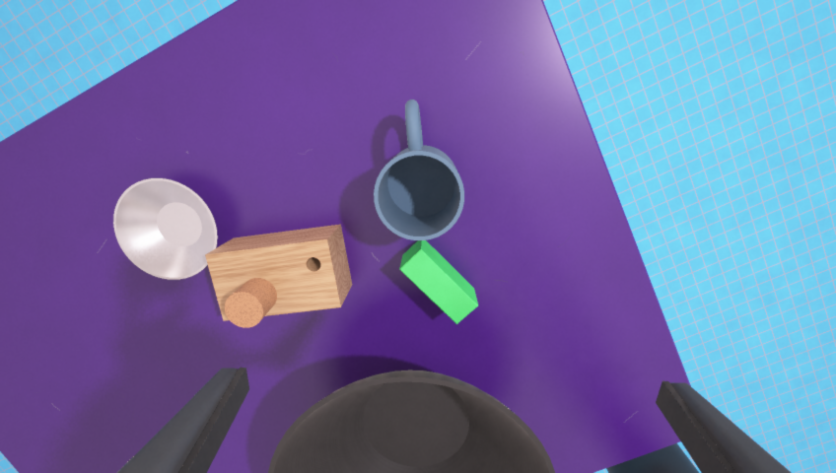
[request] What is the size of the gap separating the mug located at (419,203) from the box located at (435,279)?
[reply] approx. 0.7 inches
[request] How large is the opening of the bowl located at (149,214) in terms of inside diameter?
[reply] approx. 3.5 inches
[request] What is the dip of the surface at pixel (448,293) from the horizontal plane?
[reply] approx. 0 degrees
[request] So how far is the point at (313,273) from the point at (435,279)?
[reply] approx. 4.0 inches
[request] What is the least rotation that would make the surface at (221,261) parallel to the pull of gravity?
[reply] approx. 90 degrees
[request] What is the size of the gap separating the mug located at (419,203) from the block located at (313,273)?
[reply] approx. 2.0 inches
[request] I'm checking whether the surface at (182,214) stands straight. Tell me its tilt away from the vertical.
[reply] approx. 90 degrees
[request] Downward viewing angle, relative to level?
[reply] approx. 75 degrees
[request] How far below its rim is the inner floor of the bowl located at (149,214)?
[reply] approx. 0.9 inches
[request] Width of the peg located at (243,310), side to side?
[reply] approx. 1.2 inches
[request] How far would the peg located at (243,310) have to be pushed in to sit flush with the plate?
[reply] approx. 1.2 inches
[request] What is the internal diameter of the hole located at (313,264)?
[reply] approx. 0.5 inches
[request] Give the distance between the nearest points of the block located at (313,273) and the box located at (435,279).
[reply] approx. 2.1 inches
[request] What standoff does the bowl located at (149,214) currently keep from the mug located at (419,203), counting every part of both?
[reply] approx. 5.9 inches
